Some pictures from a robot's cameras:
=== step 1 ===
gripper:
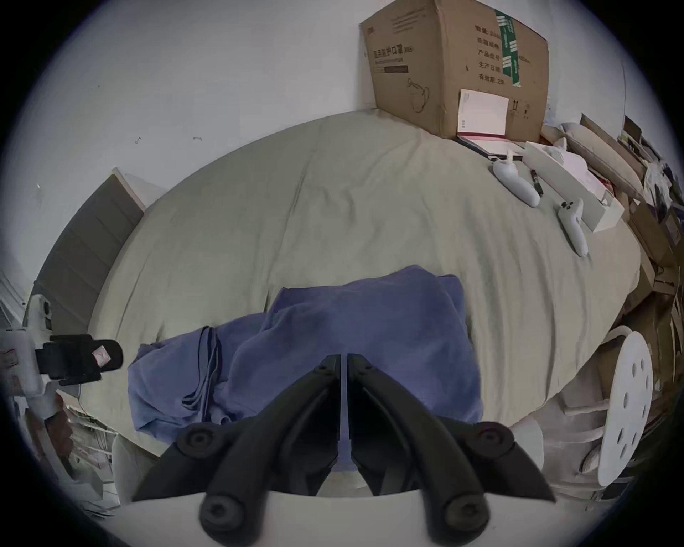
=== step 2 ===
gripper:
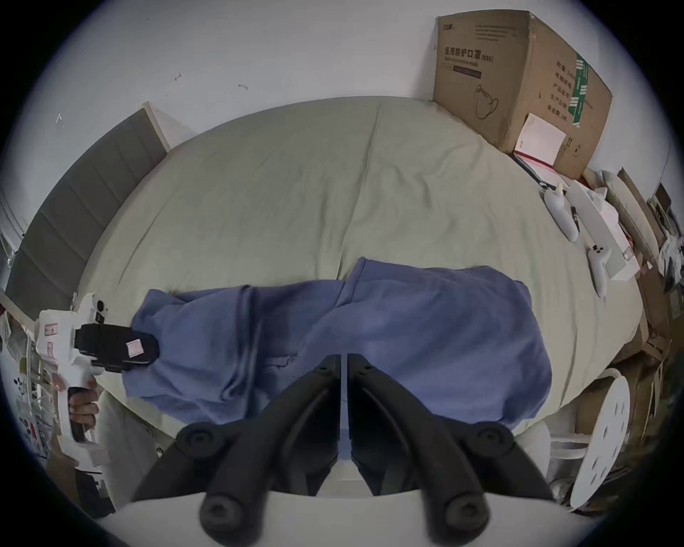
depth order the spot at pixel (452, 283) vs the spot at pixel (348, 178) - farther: spot at pixel (348, 178)
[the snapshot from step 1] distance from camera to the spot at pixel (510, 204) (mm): 260
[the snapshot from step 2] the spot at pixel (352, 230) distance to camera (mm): 249
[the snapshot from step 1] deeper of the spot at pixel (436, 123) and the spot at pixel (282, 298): spot at pixel (436, 123)
